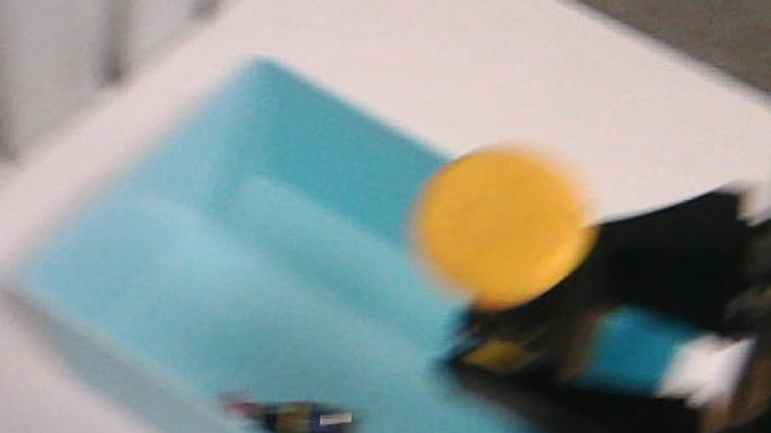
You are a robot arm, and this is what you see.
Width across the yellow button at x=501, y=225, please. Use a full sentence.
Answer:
The estimated width of the yellow button at x=501, y=225 is 0.036 metres.
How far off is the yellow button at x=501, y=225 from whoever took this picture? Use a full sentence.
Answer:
Along the camera's viewing axis, the yellow button at x=501, y=225 is 0.189 metres out.
